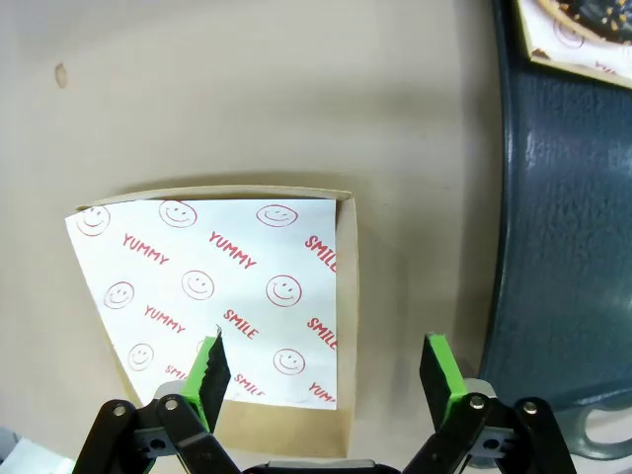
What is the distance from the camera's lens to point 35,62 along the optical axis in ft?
0.480

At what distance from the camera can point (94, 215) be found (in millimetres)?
142

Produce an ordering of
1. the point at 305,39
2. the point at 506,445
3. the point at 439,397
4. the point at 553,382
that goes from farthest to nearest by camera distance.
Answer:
the point at 553,382 > the point at 305,39 > the point at 439,397 > the point at 506,445

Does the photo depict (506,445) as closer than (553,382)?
Yes

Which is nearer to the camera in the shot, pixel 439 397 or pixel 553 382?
pixel 439 397

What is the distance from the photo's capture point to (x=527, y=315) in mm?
161

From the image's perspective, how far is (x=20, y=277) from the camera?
0.196m

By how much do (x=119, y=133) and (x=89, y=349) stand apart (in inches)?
5.82

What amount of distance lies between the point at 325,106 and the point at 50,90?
16.1cm

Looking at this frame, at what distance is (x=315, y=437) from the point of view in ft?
0.592

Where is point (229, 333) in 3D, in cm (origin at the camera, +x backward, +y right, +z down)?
(-17.7, -4.7, 4.6)

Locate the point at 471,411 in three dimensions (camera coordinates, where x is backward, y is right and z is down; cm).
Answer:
(-8.5, 4.1, 4.6)

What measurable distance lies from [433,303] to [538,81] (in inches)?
4.65

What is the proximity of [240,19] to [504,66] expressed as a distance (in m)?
0.119

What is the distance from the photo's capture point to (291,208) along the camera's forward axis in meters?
0.144

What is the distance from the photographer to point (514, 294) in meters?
0.158

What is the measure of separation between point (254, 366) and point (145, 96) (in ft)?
0.495

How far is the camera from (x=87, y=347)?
0.204 meters

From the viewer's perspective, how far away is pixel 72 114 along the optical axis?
0.510 ft

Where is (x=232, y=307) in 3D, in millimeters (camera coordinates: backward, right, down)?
(-172, -44, 31)

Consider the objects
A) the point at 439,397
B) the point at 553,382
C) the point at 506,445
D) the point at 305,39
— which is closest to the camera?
the point at 506,445

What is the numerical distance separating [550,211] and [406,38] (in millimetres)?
103

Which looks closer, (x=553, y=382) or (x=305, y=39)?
(x=305, y=39)
